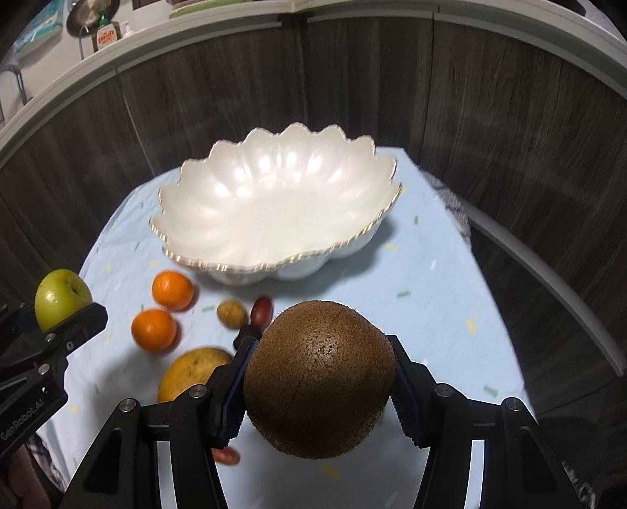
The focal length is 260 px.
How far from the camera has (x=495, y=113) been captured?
0.257 metres

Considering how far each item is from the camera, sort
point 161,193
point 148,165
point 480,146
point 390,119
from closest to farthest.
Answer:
point 161,193, point 480,146, point 390,119, point 148,165

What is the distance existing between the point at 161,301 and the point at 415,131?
47.1 centimetres

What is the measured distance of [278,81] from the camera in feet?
1.790

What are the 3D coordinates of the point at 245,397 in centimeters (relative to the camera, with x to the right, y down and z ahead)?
(-2.5, 5.0, 7.8)

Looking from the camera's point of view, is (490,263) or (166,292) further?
(490,263)

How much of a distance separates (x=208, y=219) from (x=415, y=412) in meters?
0.318

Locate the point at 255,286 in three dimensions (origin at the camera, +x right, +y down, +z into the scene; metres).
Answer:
(-0.058, 0.031, 0.251)

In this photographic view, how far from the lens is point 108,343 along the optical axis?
0.684ft

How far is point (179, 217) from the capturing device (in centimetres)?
28.0

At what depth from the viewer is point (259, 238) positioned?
0.945ft

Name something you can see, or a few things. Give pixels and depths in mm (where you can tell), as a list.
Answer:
- apple (60, 299)
- white scalloped bowl (200, 186): 327 mm
- brown kiwi (320, 380): 69 mm
- yellow citrus (191, 371): 163 mm
- cloth (420, 286): 230 mm

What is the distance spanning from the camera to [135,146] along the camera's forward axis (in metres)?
0.437

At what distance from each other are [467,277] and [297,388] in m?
0.227

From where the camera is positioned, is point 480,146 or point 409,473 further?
point 480,146

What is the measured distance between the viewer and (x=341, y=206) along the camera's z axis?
31.3cm

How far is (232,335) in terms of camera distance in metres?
0.216

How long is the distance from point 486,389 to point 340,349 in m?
0.174
